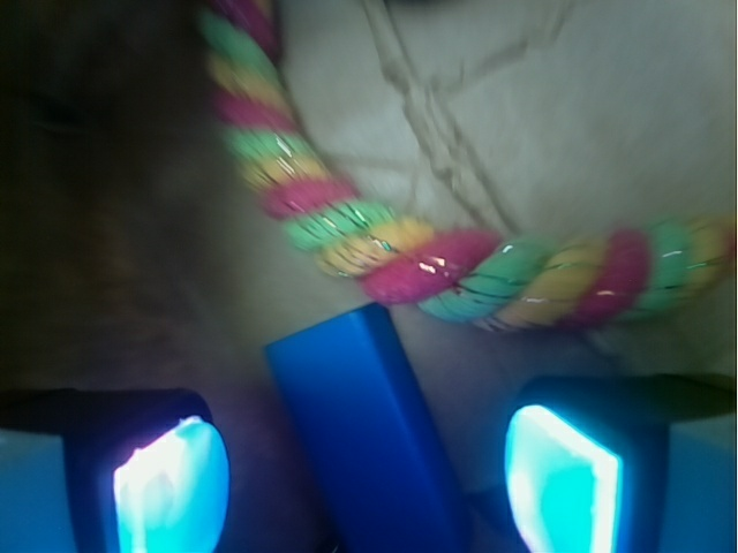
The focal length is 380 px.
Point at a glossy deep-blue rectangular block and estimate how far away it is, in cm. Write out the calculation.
Location: (370, 442)
Opposite edges: (313, 470), (433, 421)
Size in pixels = sqrt((433 - 313)^2 + (470 - 421)^2) = 130 px
True size: about 3.4 cm
Depth = focal length * true size / size in pixels = 380 * 3.4 / 130 = 9.9 cm
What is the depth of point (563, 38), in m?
0.090
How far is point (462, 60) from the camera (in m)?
0.095
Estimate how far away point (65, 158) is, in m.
0.110
